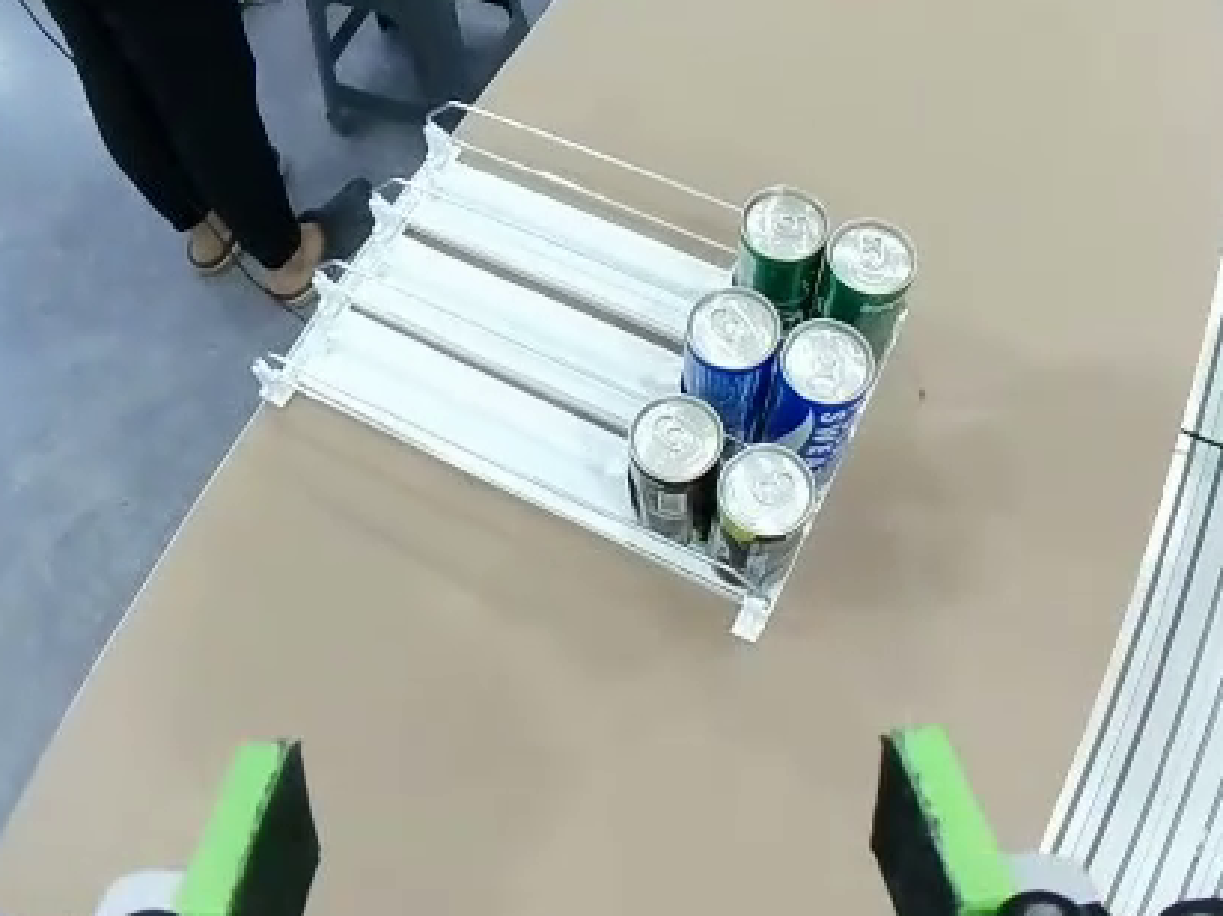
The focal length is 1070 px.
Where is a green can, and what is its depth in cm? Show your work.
Location: (787, 227)
Opposite edges: (740, 251), (822, 263)
Size in pixels = sqrt((822 - 740)^2 + (263 - 251)^2) = 83 px
True size: about 4.8 cm
Depth = focal length * true size / size in pixels = 1070 * 4.8 / 83 = 61.9 cm
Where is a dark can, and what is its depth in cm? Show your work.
Location: (673, 441)
Opposite edges: (629, 469), (715, 469)
Size in pixels = 715 - 629 = 86 px
True size: about 4.6 cm
Depth = focal length * true size / size in pixels = 1070 * 4.6 / 86 = 57.2 cm
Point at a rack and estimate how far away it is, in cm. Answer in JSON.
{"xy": [504, 325], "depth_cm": 74.2}
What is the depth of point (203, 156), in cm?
141.5
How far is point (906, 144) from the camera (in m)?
0.80
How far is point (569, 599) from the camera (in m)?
0.67
